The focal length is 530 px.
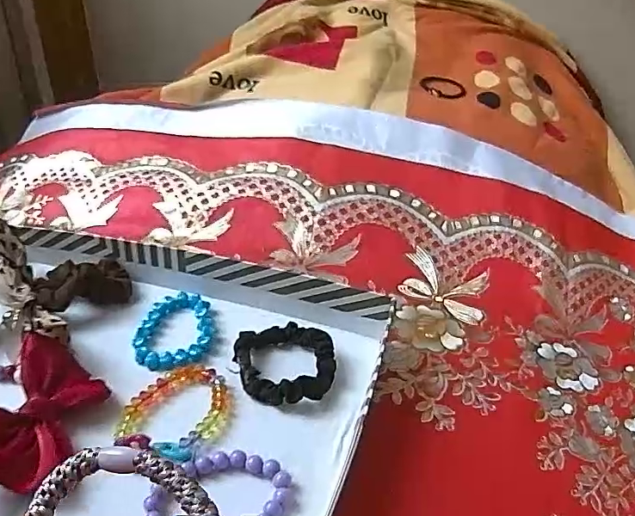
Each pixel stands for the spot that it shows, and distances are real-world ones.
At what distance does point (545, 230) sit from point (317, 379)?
0.856ft

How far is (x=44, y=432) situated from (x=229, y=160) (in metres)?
0.308

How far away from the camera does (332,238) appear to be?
0.433 meters

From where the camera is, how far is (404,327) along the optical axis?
0.368m

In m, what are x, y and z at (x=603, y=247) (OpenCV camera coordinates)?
(0.261, -0.026, 0.437)

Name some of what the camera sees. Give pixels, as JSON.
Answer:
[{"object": "braided grey-purple bracelet", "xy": [64, 504]}]

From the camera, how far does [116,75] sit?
2.880 ft

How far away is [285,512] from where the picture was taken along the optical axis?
0.238 metres

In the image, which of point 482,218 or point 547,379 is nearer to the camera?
point 547,379

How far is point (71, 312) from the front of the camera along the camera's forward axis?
35.3 centimetres

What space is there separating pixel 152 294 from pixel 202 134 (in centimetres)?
20.8

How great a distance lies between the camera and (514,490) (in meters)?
0.263

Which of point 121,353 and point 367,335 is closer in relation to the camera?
point 121,353

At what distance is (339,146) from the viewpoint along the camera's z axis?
1.586 feet

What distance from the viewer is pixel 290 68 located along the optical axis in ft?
1.827

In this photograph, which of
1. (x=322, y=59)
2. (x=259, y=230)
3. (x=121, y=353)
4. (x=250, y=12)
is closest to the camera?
(x=121, y=353)

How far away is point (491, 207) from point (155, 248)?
0.280 m

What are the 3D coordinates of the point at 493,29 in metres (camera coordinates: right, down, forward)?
(0.240, -0.311, 0.634)
